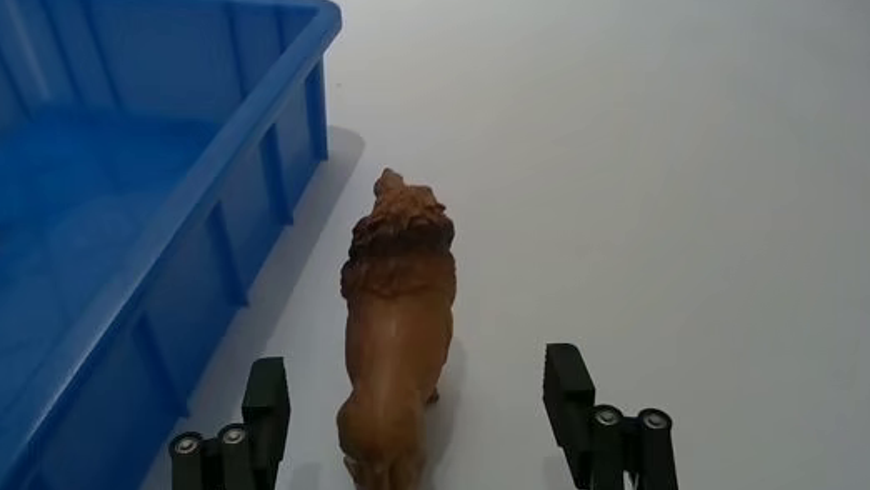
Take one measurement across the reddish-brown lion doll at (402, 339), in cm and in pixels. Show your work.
True span ≈ 3.0 cm
Opposite edges: (345, 338), (450, 340)
Apparent span = sqrt((450 - 345)^2 + (340 - 338)^2) = 105 px
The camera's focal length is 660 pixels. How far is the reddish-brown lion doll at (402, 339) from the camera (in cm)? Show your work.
Distance = focal length * true span / apparent span = 660 * 3.0 / 105 = 18.9 cm
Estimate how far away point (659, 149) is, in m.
0.321
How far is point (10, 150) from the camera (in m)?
0.313
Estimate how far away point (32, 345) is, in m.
0.230
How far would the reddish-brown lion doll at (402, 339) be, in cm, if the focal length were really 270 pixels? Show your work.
Distance = focal length * true span / apparent span = 270 * 3.0 / 105 = 7.7 cm
